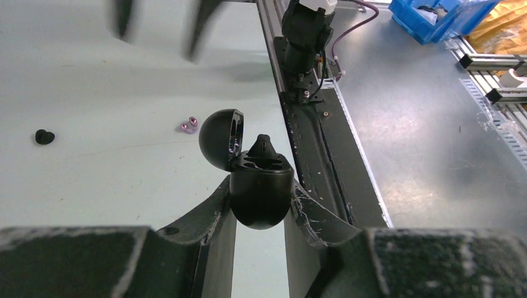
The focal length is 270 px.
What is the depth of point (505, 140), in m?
0.558
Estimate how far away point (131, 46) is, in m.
0.543
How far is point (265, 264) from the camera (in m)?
0.360
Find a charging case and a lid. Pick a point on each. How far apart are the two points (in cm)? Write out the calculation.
Charging case: at (261, 208), depth: about 9.4 cm
Lid: at (220, 139), depth: about 9.7 cm
Difference in the image plane: about 2.8 cm
Depth difference = 9.7 - 9.4 = 0.3 cm
Distance = sqrt(difference in the image plane^2 + depth difference^2) = sqrt(2.8^2 + 0.3^2) = 2.8 cm
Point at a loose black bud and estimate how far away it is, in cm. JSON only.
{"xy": [43, 137], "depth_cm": 39.9}
